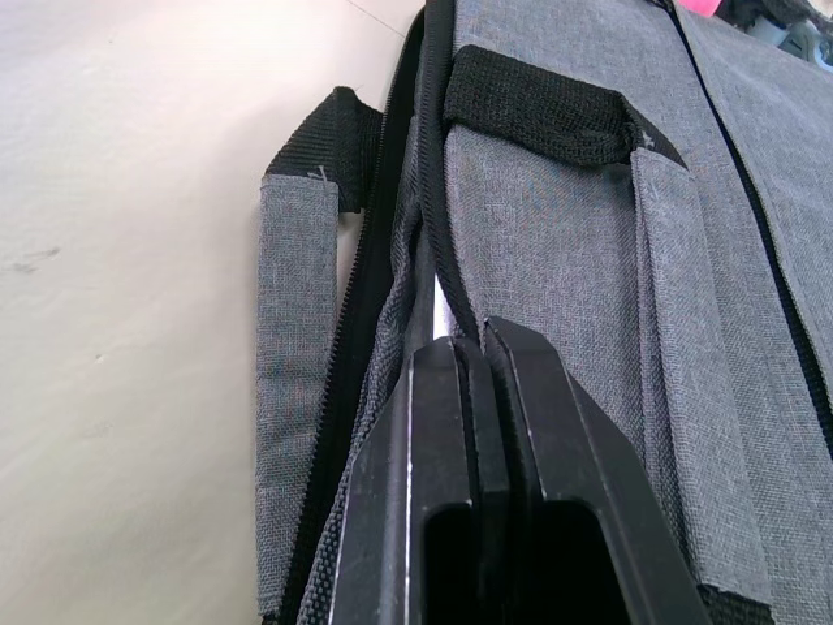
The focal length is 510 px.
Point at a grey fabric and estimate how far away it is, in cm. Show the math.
Pixel: (300, 207)
Opposite edges: (290, 553), (299, 177)
Size in the image = sqrt((299 - 290)**2 + (553 - 177)**2) = 376 px
True size ~ 7.8 cm
Depth = focal length * true size / size in the image = 510 * 7.8 / 376 = 10.6 cm
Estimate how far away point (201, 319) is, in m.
0.110
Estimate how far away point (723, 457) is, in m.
0.091
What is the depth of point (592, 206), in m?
0.128
